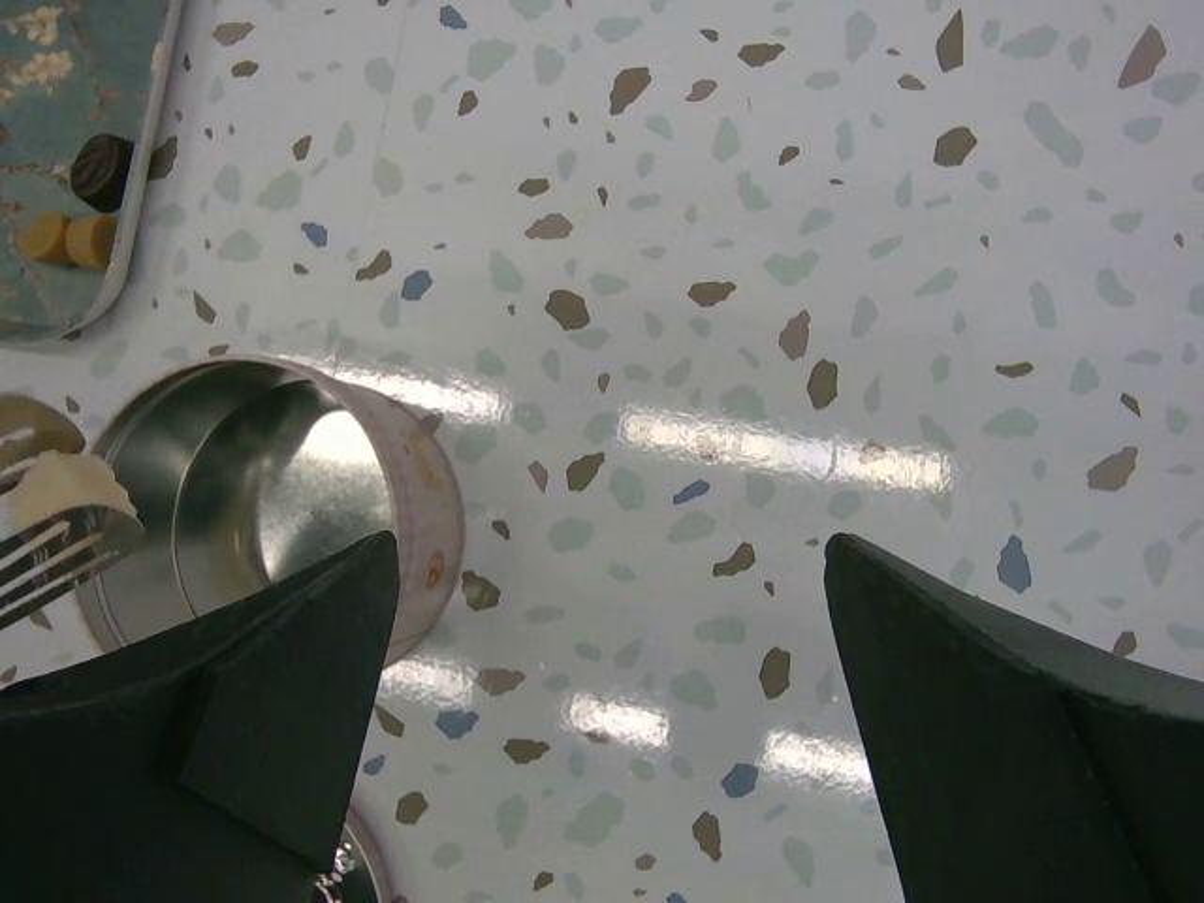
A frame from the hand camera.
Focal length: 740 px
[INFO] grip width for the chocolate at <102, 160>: 2.5 centimeters
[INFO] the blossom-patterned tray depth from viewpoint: 35.7 centimeters
